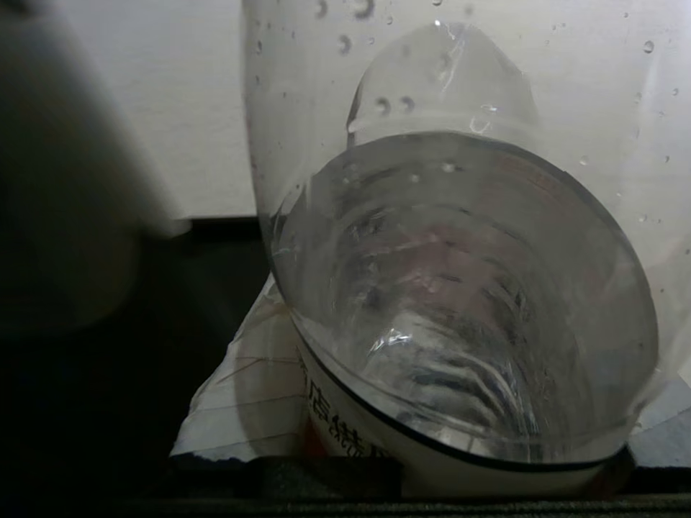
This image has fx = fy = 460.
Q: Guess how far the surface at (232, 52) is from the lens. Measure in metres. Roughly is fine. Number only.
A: 0.37
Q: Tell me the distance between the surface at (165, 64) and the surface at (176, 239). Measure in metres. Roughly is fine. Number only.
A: 0.17
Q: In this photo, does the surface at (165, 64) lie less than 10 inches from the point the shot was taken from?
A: No
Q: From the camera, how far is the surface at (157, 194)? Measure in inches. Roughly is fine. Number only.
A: 12
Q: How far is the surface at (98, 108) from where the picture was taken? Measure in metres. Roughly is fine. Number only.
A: 0.34
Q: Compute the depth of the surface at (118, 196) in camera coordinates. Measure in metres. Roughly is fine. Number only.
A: 0.29
